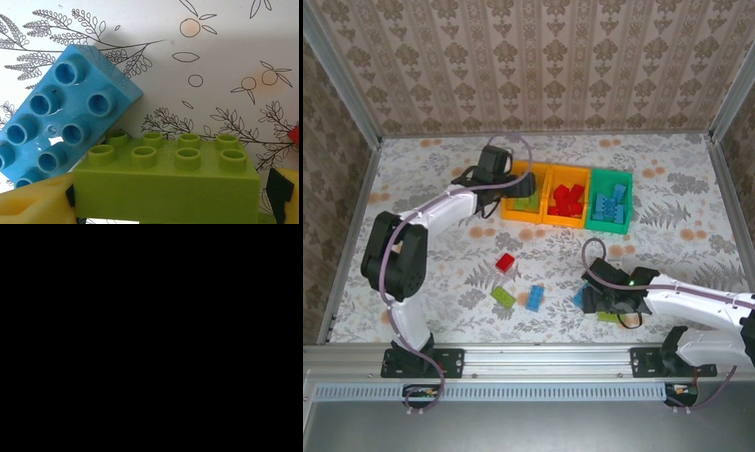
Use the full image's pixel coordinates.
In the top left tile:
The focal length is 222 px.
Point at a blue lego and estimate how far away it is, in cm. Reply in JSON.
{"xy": [62, 113], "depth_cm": 8.7}
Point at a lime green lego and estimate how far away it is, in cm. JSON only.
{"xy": [164, 178], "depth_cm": 7.1}
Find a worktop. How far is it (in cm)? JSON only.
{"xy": [220, 28], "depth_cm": 9.3}
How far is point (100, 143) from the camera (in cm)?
9.5
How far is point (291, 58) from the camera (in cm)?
9.3
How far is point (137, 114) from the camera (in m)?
0.10
